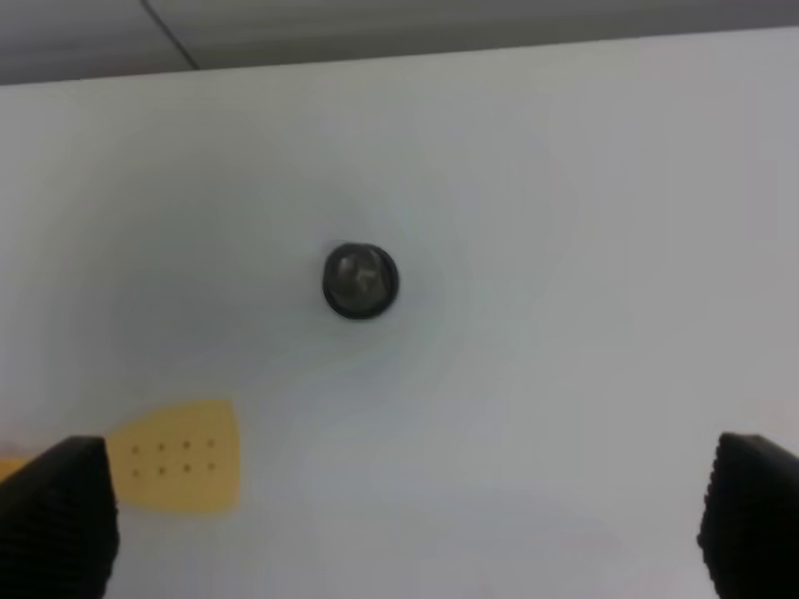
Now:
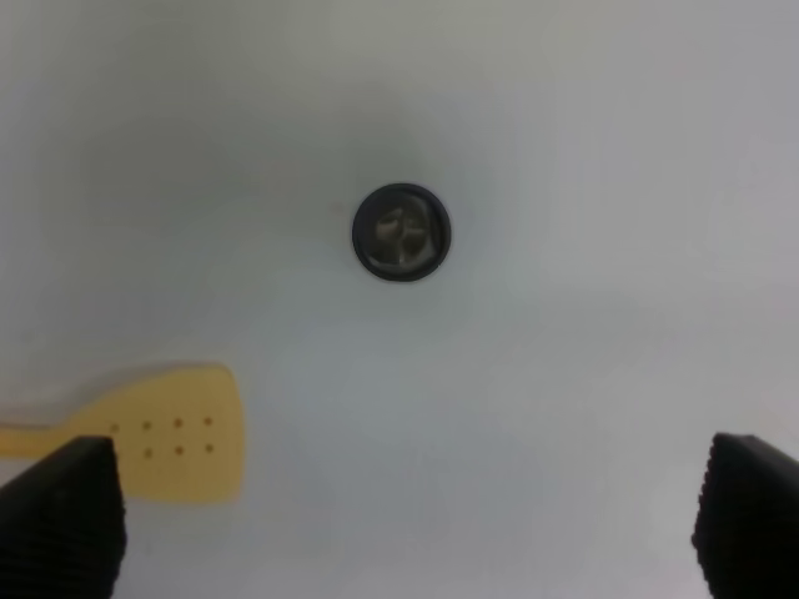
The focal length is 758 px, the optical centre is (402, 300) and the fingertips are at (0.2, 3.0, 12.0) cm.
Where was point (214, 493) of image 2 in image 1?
[215, 504]
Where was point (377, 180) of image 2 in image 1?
[337, 238]
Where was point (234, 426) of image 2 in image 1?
[232, 447]
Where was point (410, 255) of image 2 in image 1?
[368, 290]
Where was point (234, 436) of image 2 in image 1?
[232, 455]
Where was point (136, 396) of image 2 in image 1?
[152, 423]
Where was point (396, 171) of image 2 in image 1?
[349, 230]
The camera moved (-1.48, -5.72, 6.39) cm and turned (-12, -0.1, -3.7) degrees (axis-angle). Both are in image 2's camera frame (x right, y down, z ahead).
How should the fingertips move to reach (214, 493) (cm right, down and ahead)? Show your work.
Same point in image 1: (215, 504)
Lens distortion: small
Without the rotation = (215, 504) rotated by (12, 0.1, 3.7) degrees = (215, 329)
Disparity in y = 329 - 493 = -164 px
Pixels from centre = 329 - 300 = 29 px
Depth = (focal length · move down - pixels from centre · move ahead) / disparity = (758 · (-5.72) - 29 · 6.39) / (-164) = (-4335.76 - 185.31) / (-164) = -4521.07 / (-164) = 27.6 cm
Right of the camera = (x - centre x) · depth / focal length = (214 - 402) · 27.6 / 758 = -6.8 cm
Down from the camera = (y - centre y) · depth / focal length = (493 - 300) · 27.6 / 758 = 7.0 cm
Offset = (right, down, depth) - fingertips = (-6.8, 7.0, 27.6) - (0.2, 3.0, 12.0) = (-7.0, 4.0, 15.6) cm
Between the fingers? no
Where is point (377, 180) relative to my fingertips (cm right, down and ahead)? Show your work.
Same point in image 1: (337, 238)
Lens distortion: small
Without the rotation = (337, 238) rotated by (12, 0.1, 3.7) degrees = (345, 69)
Disparity in y = 69 - 180 = -111 px
Pixels from centre = 69 - 300 = -231 px
Depth = (focal length · move down - pixels from centre · move ahead) / disparity = (758 · (-5.72) - (-231) · 6.39) / (-111) = (-4335.76 - (-1476.09)) / (-111) = -2859.67 / (-111) = 25.8 cm
Right of the camera = (x - centre x) · depth / focal length = (377 - 402) · 25.8 / 758 = -0.9 cm
Down from the camera = (y - centre y) · depth / focal length = (180 - 300) · 25.8 / 758 = -4.1 cm
Offset = (right, down, depth) - fingertips = (-0.9, -4.1, 25.8) - (0.2, 3.0, 12.0) = (-1.1, -7.1, 13.8) cm
Between the fingers? no
